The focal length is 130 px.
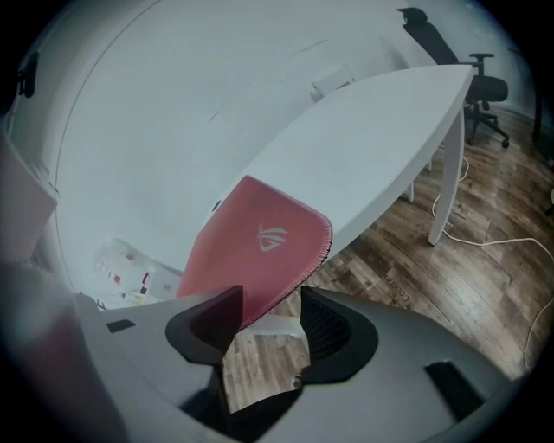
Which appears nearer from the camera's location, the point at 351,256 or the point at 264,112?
the point at 264,112

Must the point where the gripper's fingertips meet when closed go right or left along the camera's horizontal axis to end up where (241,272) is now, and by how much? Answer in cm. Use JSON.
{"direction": "left", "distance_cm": 2.8}

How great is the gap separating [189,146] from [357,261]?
3.764 ft

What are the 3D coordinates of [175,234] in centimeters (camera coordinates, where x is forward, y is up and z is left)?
(76.2, -9.2, 68.9)

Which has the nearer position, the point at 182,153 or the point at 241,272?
the point at 241,272

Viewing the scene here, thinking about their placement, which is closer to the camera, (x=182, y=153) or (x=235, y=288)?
(x=235, y=288)

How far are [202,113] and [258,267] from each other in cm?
80.5

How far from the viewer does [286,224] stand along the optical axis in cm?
11.8

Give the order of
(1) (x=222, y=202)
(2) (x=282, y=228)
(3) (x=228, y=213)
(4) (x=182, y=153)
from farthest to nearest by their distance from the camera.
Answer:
(4) (x=182, y=153)
(1) (x=222, y=202)
(3) (x=228, y=213)
(2) (x=282, y=228)

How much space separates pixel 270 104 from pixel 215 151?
405 mm

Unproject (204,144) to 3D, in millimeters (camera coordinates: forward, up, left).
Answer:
(588, 414, 382)

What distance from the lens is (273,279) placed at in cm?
9.9

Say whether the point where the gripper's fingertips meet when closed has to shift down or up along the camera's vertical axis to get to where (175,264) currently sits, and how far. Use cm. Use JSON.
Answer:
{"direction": "down", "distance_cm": 28.8}

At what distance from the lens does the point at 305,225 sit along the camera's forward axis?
0.106 metres

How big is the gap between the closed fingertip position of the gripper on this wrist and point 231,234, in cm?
9.5

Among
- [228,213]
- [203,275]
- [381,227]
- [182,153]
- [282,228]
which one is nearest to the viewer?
[282,228]

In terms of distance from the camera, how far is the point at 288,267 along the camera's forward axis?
0.097m

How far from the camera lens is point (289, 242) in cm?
10.7

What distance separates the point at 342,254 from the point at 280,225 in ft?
2.641

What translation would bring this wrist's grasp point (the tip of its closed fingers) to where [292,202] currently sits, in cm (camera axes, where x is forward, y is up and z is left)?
(2.0, 7.1, -2.3)

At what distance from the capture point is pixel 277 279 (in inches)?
3.83

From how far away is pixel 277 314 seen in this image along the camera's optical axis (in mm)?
832

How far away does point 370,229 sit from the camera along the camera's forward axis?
2.353 ft

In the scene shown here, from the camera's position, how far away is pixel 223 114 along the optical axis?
0.544 meters

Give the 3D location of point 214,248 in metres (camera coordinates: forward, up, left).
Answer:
(0.195, -0.044, 0.099)

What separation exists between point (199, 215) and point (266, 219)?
789mm

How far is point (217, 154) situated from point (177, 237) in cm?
61.7
